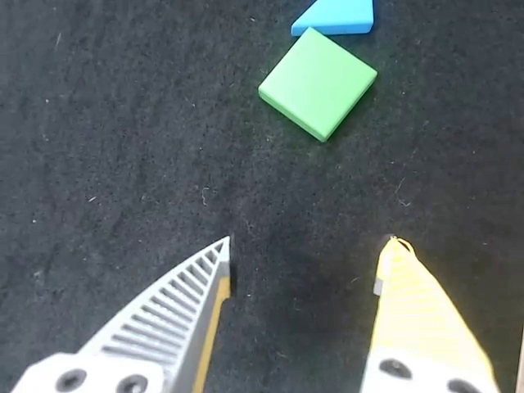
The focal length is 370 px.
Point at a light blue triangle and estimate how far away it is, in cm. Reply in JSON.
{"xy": [336, 19], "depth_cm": 16.1}
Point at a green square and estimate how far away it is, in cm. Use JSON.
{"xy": [318, 81], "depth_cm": 15.4}
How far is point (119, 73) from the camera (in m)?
0.172
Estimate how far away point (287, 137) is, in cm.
15.9
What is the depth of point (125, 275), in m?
0.157
